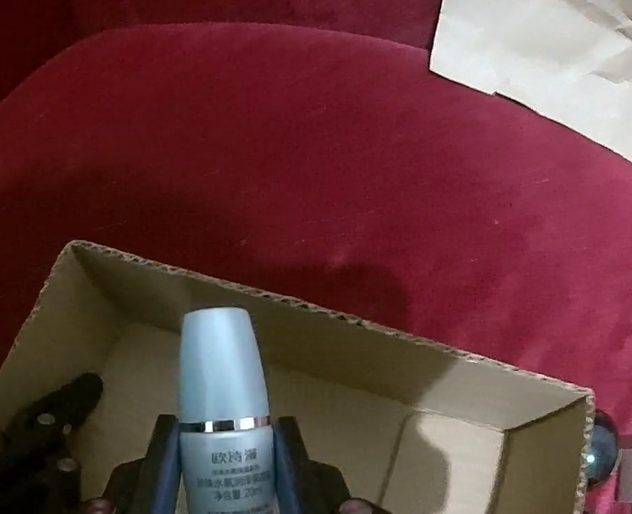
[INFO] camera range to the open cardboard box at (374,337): 13.9 cm
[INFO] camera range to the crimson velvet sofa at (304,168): 25.7 cm
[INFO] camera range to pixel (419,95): 29.7 cm
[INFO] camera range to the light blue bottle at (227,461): 9.5 cm
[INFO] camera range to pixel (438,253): 23.0 cm
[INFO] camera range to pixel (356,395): 18.7 cm
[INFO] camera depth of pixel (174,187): 24.9 cm
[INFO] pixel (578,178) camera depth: 26.5 cm
